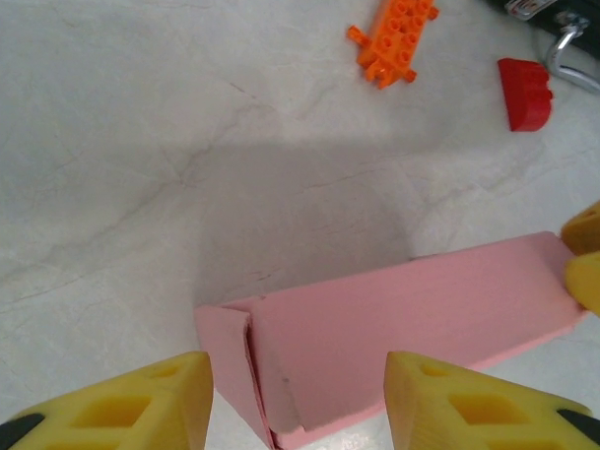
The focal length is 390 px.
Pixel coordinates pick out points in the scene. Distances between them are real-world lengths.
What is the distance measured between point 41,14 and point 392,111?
21.8cm

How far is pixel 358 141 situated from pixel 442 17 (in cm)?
14.5

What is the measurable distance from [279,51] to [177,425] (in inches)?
9.17

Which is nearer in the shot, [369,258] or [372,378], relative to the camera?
[372,378]

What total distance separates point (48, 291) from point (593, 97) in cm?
49.1

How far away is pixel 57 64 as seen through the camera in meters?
0.194

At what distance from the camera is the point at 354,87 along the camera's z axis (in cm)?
26.9

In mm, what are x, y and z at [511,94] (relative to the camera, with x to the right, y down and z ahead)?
(179, -111, 326)

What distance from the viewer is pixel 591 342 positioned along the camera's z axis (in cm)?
34.2

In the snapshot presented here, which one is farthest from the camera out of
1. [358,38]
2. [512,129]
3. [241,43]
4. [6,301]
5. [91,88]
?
[512,129]

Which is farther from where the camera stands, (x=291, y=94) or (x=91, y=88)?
(x=291, y=94)

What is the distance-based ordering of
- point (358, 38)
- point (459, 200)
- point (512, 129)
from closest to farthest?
point (358, 38)
point (459, 200)
point (512, 129)

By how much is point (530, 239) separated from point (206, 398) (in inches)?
6.09

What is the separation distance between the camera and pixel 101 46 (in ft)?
0.670

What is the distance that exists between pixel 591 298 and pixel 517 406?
112 millimetres

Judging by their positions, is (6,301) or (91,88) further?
(91,88)

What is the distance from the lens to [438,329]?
136 millimetres

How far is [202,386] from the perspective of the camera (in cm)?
8.4

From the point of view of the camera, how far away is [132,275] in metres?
0.197

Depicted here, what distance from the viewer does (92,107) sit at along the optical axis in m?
0.199

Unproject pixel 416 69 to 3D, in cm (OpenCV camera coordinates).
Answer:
(8.9, -11.9, 29.6)

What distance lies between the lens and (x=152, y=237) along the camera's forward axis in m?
0.203

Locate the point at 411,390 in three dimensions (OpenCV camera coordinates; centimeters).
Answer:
(2.1, 3.2, 7.4)
